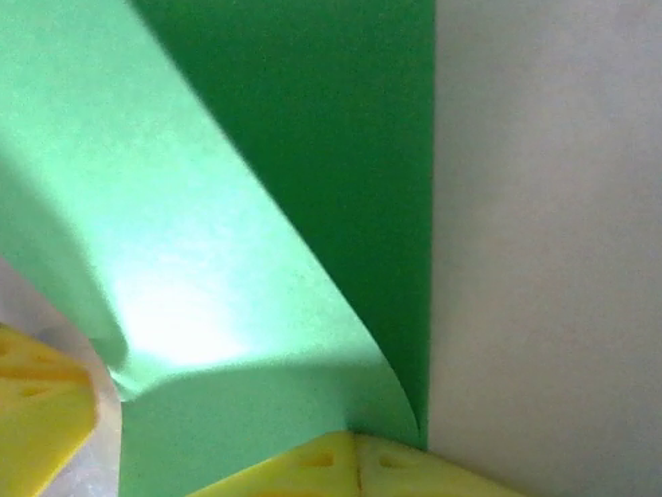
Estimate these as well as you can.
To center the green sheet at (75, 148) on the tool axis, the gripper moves 56 mm left and 47 mm up.
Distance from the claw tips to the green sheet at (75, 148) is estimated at 80 mm.
